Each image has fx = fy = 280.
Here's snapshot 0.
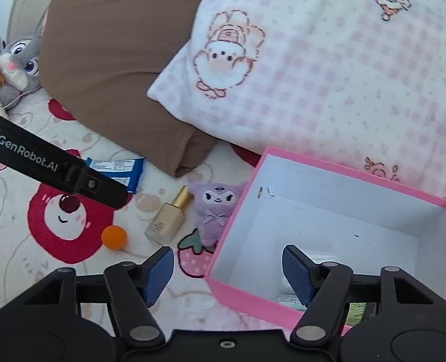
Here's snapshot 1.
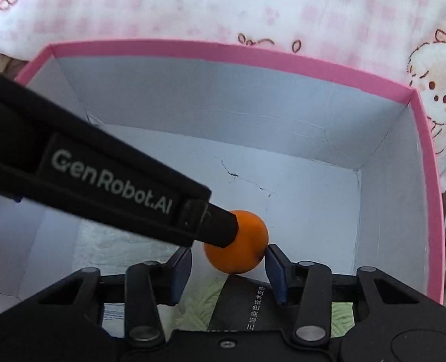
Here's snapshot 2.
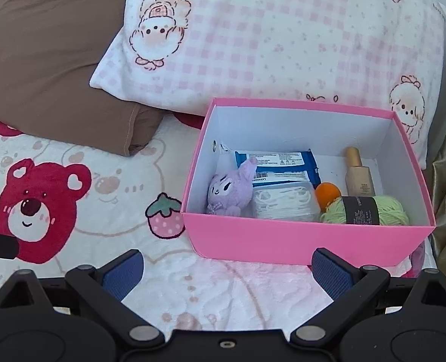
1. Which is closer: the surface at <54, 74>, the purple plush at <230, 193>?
Of the surface at <54, 74> and the purple plush at <230, 193>, nearest the camera position is the purple plush at <230, 193>.
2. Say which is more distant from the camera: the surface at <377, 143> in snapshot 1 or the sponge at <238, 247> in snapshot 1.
Of the surface at <377, 143> in snapshot 1 and the sponge at <238, 247> in snapshot 1, the more distant from the viewpoint is the surface at <377, 143> in snapshot 1.
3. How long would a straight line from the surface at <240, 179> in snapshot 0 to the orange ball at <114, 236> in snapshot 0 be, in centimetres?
The direct distance between the surface at <240, 179> in snapshot 0 and the orange ball at <114, 236> in snapshot 0 works out to 23.1 centimeters.
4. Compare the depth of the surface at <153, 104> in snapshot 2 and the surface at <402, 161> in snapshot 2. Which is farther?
Comparing how far the surface at <153, 104> in snapshot 2 and the surface at <402, 161> in snapshot 2 are from the camera, the farther is the surface at <153, 104> in snapshot 2.
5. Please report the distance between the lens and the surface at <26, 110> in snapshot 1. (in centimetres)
The surface at <26, 110> in snapshot 1 has a depth from the camera of 3.8 centimeters.
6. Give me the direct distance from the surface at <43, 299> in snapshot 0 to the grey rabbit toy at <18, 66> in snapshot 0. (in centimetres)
Measured in 3D, the distance from the surface at <43, 299> in snapshot 0 to the grey rabbit toy at <18, 66> in snapshot 0 is 89.9 centimeters.
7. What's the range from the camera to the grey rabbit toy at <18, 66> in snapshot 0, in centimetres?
The scene depth at the grey rabbit toy at <18, 66> in snapshot 0 is 63.9 centimeters.
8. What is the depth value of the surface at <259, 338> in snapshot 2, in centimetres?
The surface at <259, 338> in snapshot 2 sits 5.6 centimeters from the camera.
